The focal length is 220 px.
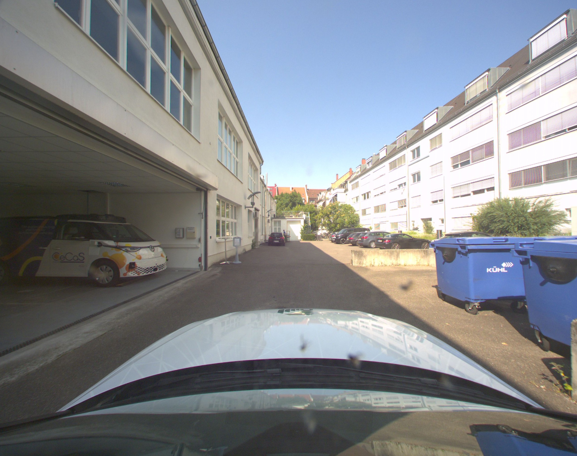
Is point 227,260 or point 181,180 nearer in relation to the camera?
point 181,180

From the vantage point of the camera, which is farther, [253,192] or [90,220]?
[253,192]

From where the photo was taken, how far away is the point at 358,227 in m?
41.2

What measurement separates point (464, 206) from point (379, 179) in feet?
56.1

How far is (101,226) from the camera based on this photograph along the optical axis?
242 inches

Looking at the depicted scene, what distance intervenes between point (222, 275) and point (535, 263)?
721 cm

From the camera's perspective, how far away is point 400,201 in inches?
1226

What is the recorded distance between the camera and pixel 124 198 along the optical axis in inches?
335

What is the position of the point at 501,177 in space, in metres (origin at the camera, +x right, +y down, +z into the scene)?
(16.68, -3.87, 17.27)

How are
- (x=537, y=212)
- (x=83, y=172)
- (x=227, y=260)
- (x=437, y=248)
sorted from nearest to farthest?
(x=437, y=248) → (x=83, y=172) → (x=227, y=260) → (x=537, y=212)

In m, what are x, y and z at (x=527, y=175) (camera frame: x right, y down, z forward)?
(19.25, -4.12, 17.68)

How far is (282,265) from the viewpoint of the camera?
29.8 ft

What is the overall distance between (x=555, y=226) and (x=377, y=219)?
25.5m

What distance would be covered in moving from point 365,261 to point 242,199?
29.3 ft

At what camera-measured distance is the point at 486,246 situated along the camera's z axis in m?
3.70

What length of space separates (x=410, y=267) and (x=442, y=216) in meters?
18.9

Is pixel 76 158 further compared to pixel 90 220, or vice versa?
pixel 90 220

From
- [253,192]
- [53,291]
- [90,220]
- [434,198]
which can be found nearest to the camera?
[53,291]

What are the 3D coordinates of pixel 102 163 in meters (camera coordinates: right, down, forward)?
(-4.46, -1.47, 5.06)

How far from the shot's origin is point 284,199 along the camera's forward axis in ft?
224

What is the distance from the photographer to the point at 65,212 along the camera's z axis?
6.25 meters

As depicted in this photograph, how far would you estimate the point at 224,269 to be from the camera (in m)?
8.41

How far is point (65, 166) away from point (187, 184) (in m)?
3.06
